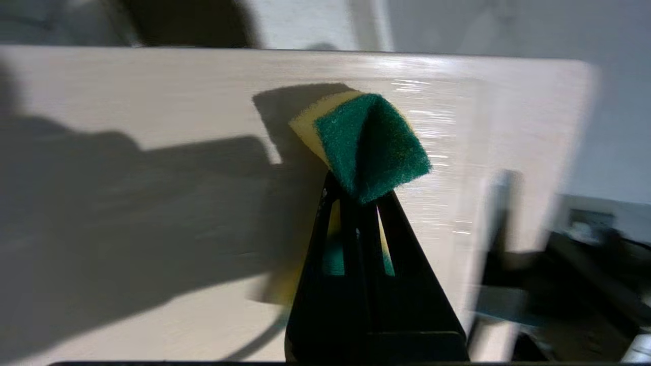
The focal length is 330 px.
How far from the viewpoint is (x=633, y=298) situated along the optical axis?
0.520 feet

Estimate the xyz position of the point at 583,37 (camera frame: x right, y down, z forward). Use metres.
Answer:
(0.269, -0.157, 0.343)

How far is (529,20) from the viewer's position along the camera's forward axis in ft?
1.171

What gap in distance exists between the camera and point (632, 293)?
16.1 cm

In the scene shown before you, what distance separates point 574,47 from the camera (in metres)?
0.351

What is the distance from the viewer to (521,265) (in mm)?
183

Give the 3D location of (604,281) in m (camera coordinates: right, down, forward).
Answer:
(0.141, 0.047, 0.166)

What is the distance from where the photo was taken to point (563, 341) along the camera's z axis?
0.174 meters

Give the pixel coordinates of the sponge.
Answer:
(368, 145)

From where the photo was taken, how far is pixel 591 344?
0.163 m

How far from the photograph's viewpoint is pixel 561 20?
0.344 m
